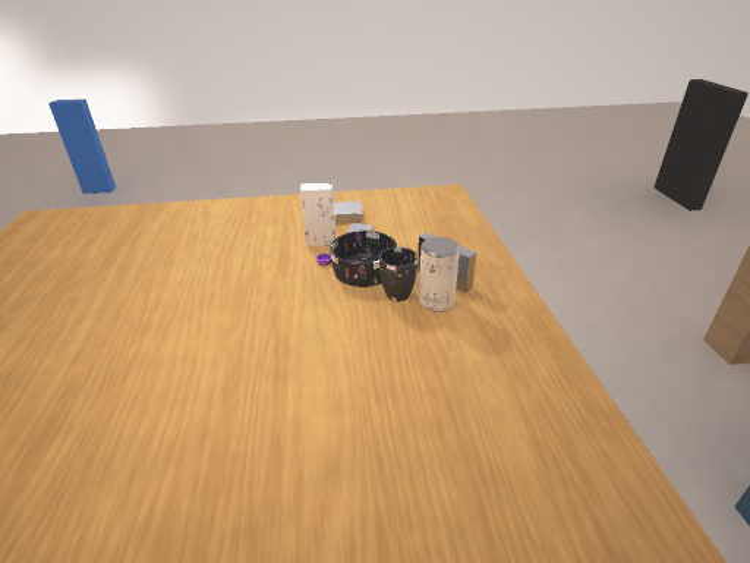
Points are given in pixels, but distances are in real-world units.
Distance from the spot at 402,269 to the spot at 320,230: 28.8 cm
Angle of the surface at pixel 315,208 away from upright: 0 degrees
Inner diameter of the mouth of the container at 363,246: 12.6 cm
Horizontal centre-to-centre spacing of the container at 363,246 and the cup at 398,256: 11.3 cm
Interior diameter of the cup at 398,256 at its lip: 6.4 cm
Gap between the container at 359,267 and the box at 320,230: 5.7 cm
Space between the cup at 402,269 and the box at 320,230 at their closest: 20.2 cm
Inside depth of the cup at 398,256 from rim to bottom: 7.8 cm
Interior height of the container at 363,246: 5.3 cm
